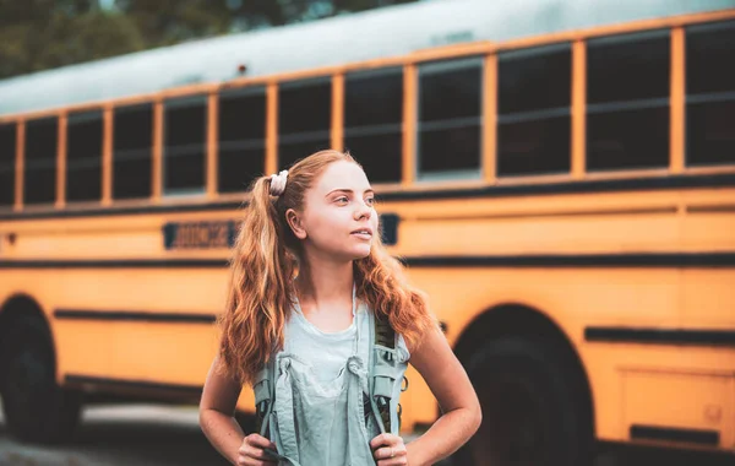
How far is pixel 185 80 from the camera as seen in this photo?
778cm

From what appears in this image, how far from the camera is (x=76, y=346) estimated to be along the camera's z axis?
8.32 meters

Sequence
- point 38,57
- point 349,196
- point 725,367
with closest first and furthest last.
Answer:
point 349,196
point 725,367
point 38,57

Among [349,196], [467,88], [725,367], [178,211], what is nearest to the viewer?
[349,196]

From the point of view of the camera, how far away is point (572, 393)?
19.1ft

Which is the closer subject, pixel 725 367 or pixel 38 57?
pixel 725 367

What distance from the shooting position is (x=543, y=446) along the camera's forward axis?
5.85m

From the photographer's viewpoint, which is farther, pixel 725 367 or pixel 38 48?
pixel 38 48

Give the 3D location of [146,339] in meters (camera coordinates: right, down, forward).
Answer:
(-1.30, 0.62, 7.79)

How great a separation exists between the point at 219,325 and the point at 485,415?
12.2ft

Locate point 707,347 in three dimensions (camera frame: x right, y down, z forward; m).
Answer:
(1.36, 0.46, 5.31)

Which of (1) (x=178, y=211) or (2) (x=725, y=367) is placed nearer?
(2) (x=725, y=367)

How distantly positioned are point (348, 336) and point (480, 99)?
393cm

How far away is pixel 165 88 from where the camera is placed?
25.9 feet

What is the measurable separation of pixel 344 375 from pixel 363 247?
0.76 ft

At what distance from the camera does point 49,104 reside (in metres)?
8.80

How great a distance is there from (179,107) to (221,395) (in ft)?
18.2

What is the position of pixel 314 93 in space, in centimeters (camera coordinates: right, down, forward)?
(-28, -73, 693)

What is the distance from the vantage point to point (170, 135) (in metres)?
7.83

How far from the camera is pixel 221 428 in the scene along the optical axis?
2396 millimetres

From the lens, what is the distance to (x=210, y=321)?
7.34 m

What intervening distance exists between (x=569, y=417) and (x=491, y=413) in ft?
1.34

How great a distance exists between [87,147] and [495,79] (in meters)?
3.34
